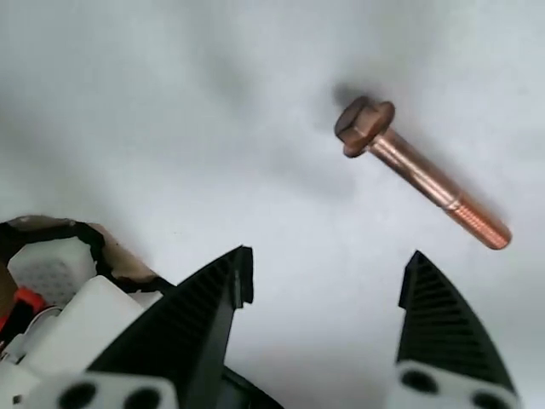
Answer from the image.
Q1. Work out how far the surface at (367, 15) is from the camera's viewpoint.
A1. 111 millimetres

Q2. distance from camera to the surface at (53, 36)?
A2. 146 millimetres

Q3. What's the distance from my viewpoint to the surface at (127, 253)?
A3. 217 millimetres

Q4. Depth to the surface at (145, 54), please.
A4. 140 millimetres

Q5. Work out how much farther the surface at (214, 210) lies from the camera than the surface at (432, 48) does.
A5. 65 millimetres

